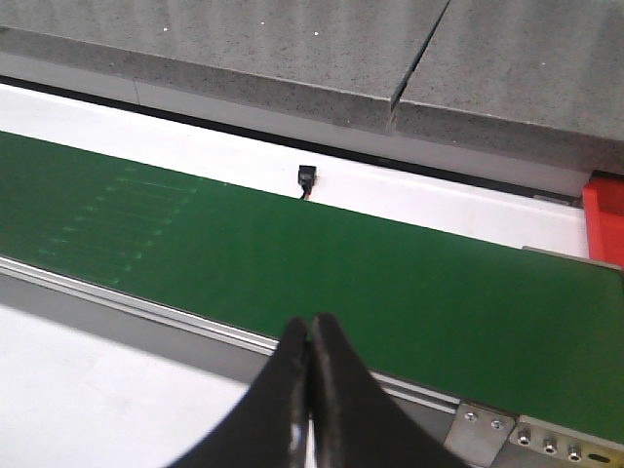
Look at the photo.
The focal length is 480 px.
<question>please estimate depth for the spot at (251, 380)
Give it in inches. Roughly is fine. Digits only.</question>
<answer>15</answer>
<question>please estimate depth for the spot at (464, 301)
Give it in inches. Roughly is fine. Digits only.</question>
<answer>14</answer>
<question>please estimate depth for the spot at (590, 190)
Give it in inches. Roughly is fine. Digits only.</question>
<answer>20</answer>
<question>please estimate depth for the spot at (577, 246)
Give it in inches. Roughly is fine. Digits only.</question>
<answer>20</answer>
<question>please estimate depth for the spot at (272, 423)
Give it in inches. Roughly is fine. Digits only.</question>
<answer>3</answer>
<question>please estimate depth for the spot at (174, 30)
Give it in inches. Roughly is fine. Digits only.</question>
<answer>26</answer>
